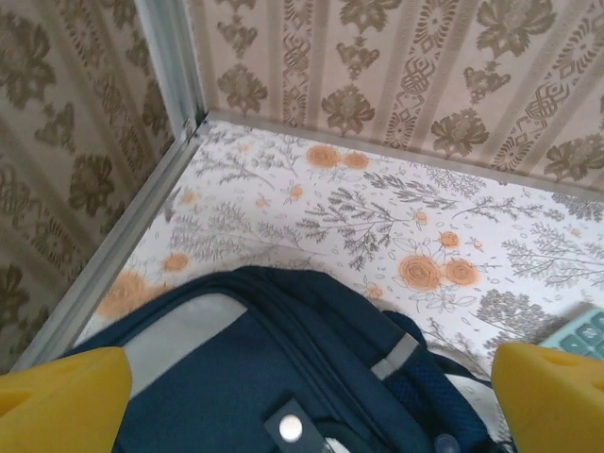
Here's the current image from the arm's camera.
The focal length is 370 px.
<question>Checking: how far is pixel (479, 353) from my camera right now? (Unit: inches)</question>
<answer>12.4</answer>
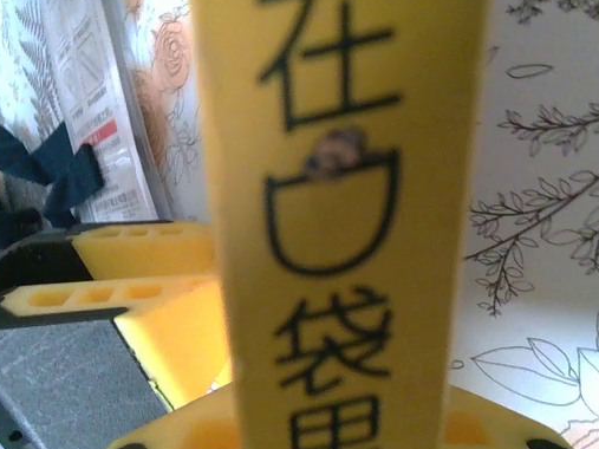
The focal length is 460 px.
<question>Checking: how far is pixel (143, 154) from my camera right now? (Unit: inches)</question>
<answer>8.5</answer>
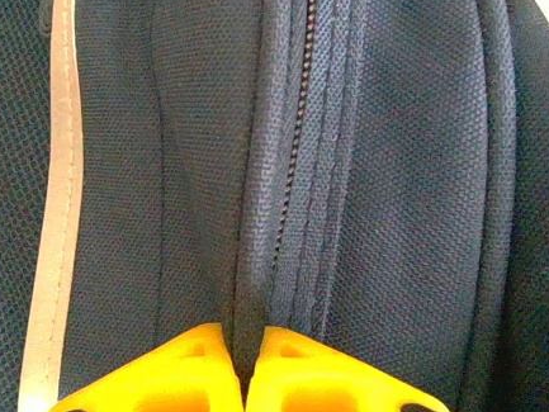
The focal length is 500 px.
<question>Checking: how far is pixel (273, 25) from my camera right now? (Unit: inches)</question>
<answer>3.0</answer>
